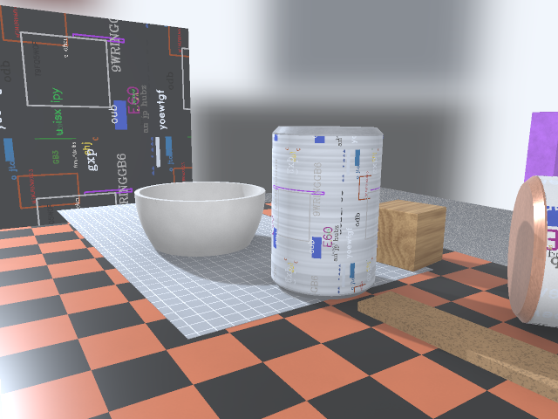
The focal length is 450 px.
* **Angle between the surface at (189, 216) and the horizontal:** 82°
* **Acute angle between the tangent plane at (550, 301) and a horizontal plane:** 66°
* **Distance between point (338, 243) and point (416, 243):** 3.6 in
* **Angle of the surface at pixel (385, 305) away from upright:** 90°
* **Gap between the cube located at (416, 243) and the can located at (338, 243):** 1.2 in
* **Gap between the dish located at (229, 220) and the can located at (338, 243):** 1.9 in
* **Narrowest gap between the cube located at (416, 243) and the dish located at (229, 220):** 3.7 in
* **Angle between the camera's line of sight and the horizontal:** 11°
